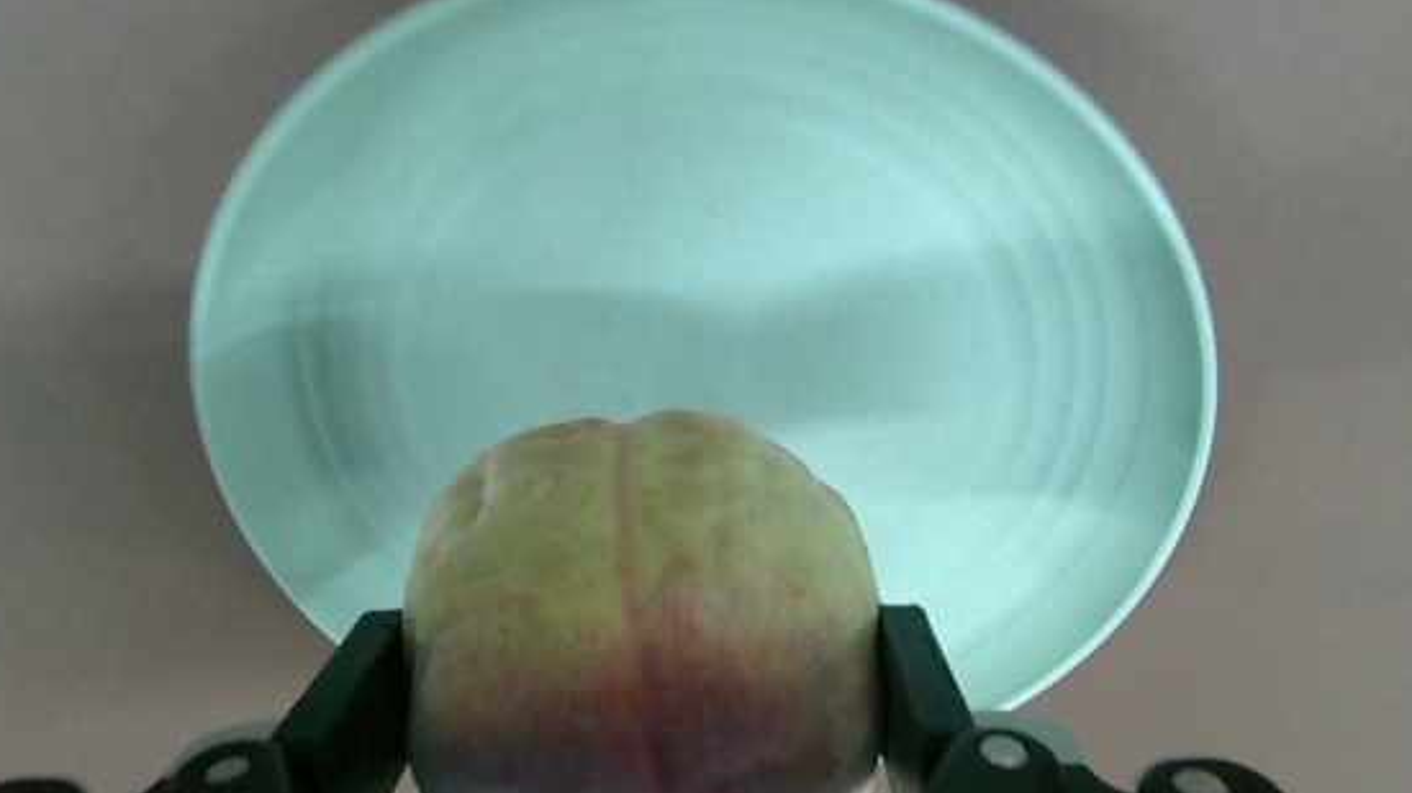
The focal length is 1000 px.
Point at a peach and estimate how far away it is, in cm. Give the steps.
Pixel: (643, 599)
Edges: (409, 653), (874, 653)
Apparent span = 874 - 409 = 465 px
True span ~ 6.3 cm
Depth = focal length * true span / apparent span = 1000 * 6.3 / 465 = 13.5 cm
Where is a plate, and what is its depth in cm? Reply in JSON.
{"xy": [758, 183], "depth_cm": 21.7}
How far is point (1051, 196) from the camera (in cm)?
20.9
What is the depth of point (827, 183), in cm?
21.6
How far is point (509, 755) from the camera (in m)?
0.119
